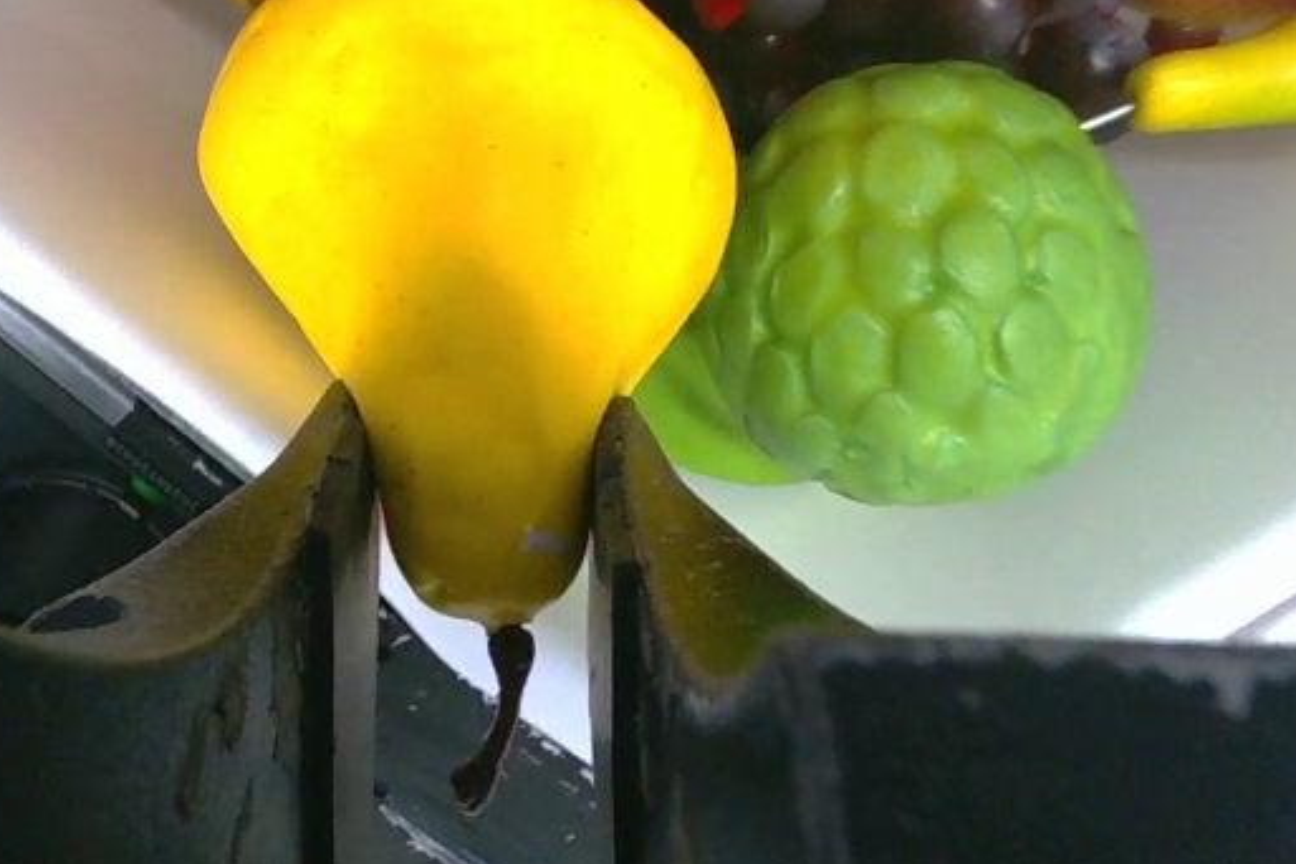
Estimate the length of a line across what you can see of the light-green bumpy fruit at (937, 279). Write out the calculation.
Actual span ≈ 6.9 cm
Endpoints: (841, 493), (1025, 85)
Apparent span = √((1025 - 841)² + (493 - 85)²) = 448 px
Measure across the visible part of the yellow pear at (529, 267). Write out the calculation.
Actual span ≈ 5.6 cm
Endpoints: (330, 371), (734, 161)
Apparent span = √((734 - 330)² + (371 - 161)²) = 455 px
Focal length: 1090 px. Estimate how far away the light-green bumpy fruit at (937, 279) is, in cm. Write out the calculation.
Depth = focal length × actual span / apparent span = 1090 × 6.9 / 448 = 16.8 cm
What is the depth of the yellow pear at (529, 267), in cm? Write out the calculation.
Depth = focal length × actual span / apparent span = 1090 × 5.6 / 455 = 13.4 cm
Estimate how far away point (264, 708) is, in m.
0.068
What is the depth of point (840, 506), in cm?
23.2
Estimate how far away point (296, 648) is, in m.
0.077
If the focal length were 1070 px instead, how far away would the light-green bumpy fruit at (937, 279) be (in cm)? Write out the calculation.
Depth = focal length × actual span / apparent span = 1070 × 6.9 / 448 = 16.5 cm
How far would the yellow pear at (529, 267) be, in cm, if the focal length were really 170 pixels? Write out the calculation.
Depth = focal length × actual span / apparent span = 170 × 5.6 / 455 = 2.1 cm
